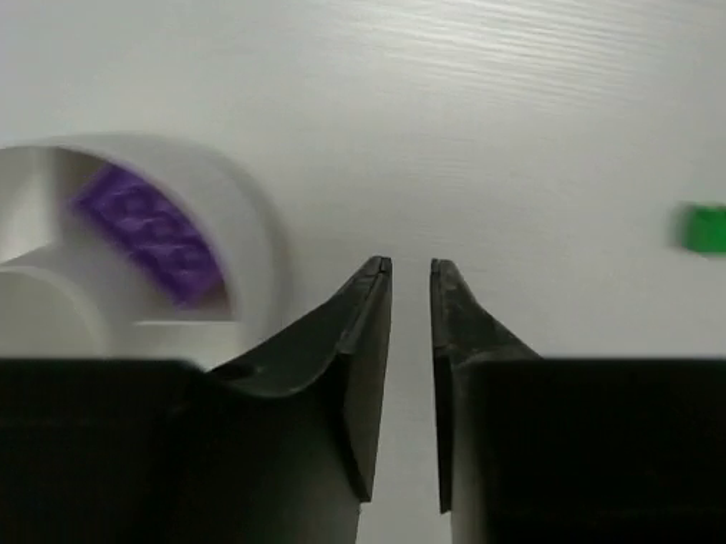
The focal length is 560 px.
Prompt: Right or left: which way would the white divided bowl at (x=63, y=297) need to move to be horizontally centred in the frame?
Response: right

Prompt: What is the camera-frame offset (left/right, up/down, forward/back) of the small purple plastic lego brick at (x=118, y=201) relative to the white divided bowl at (x=63, y=297)?
Response: right by 6 mm, up by 36 mm, forward by 26 mm

